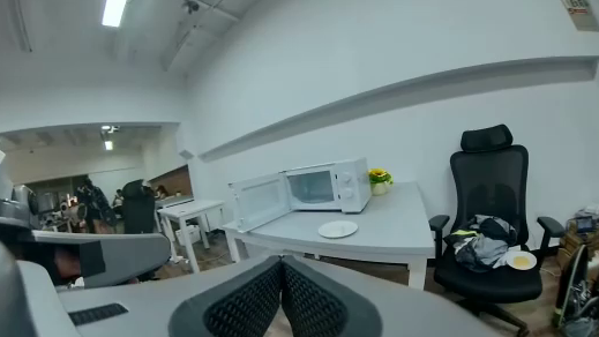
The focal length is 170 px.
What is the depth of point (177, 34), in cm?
202.3
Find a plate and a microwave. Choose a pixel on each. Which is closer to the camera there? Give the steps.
Plate: at (343, 229), depth ≈ 64.1 cm
Microwave: at (337, 185), depth ≈ 85.0 cm
Compare the depths: 64.1 < 85.0
Closer: plate
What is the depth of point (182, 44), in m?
2.06
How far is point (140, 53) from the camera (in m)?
2.14
